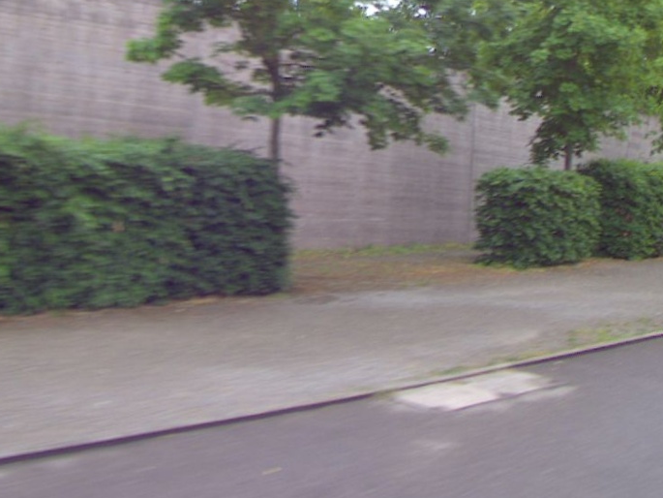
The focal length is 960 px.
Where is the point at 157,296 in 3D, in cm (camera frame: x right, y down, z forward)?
(-197, 52, 1065)

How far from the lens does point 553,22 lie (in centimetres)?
1791

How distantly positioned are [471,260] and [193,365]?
10.8m

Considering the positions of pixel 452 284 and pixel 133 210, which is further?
pixel 452 284

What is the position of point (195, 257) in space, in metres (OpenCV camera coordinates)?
(-1.58, 0.09, 10.96)

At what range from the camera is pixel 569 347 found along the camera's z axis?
904 centimetres

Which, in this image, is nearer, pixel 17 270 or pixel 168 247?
pixel 17 270

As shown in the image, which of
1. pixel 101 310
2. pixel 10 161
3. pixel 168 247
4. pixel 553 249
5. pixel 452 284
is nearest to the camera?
pixel 10 161

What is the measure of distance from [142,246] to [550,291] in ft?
19.6

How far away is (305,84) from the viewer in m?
11.5

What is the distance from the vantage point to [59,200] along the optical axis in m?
9.39

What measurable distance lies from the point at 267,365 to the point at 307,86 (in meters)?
4.59

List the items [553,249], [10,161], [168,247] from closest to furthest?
[10,161] < [168,247] < [553,249]

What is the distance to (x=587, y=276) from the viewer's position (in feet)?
51.9

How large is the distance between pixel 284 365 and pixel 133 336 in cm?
180

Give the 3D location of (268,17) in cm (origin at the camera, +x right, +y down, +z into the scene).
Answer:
(-80, -278, 1195)

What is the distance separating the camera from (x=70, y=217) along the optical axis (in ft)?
31.2

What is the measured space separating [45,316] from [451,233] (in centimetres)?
1341

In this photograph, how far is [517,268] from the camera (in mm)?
16277

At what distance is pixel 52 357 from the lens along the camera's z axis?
7321mm

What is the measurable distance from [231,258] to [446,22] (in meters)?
3.80

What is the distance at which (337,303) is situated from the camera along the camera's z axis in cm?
1139

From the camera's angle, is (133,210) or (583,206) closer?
(133,210)
